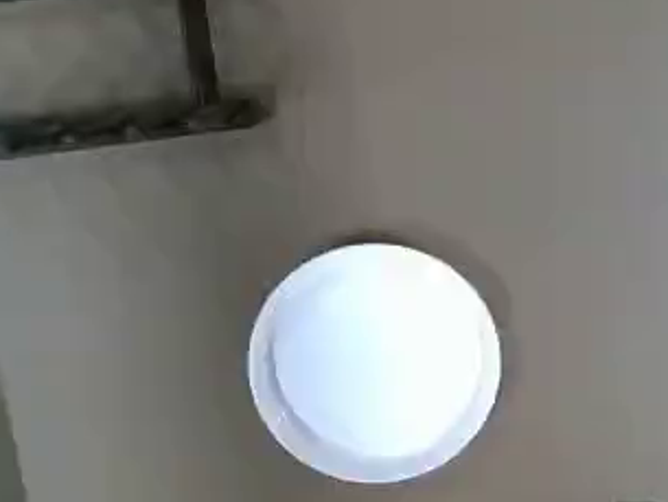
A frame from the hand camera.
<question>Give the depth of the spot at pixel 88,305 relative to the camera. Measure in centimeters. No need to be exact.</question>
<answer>~65 centimeters.</answer>
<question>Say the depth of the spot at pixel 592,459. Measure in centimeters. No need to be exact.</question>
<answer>~65 centimeters.</answer>
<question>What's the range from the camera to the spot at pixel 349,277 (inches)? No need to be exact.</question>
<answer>~25 inches.</answer>
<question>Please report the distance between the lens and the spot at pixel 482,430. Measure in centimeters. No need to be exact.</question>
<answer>~65 centimeters.</answer>
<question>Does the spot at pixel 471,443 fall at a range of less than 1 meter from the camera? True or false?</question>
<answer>True.</answer>
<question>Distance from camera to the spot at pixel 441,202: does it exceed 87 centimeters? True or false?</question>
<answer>False.</answer>
